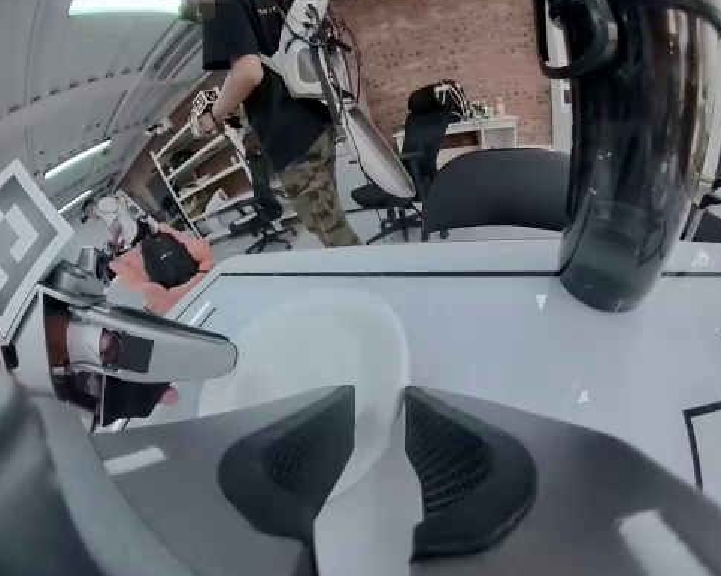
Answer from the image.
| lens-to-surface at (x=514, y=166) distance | 15.8 in |
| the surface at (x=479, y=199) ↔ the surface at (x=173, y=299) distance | 73.7 in |
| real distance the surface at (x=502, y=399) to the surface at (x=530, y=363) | 1.0 in |
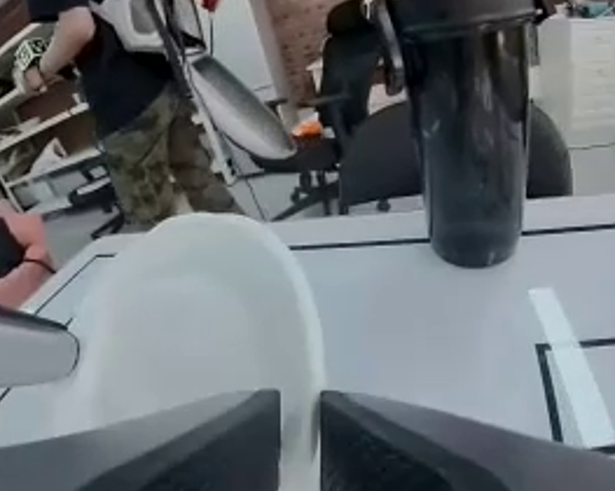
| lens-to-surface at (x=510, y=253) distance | 9.3 in |
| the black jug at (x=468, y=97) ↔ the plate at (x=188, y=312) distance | 7.1 in |
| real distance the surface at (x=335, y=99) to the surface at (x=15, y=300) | 70.1 in |
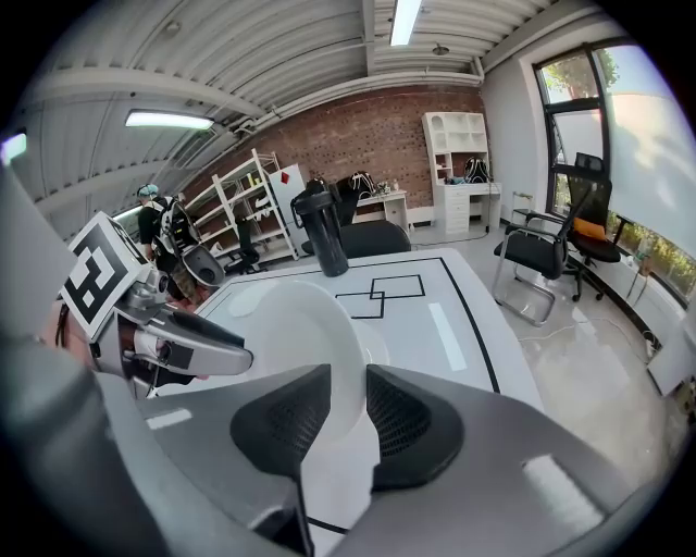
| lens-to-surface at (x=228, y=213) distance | 98.1 in |
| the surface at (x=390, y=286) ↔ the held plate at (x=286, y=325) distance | 8.4 in |
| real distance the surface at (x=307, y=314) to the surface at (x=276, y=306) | 1.3 in |
